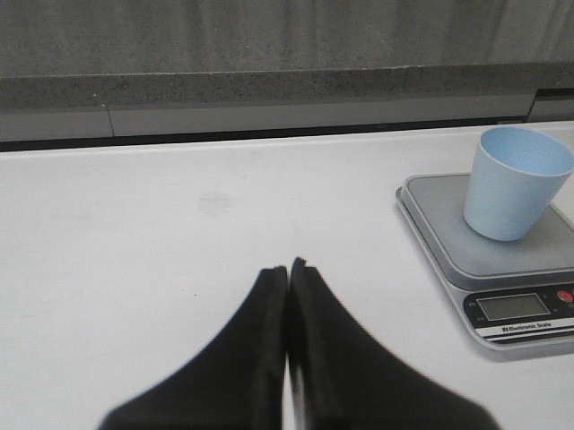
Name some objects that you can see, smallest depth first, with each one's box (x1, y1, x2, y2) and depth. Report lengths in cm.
- light blue cup: [464, 126, 574, 241]; 34.2 cm
- gray electronic scale: [397, 174, 574, 350]; 37.0 cm

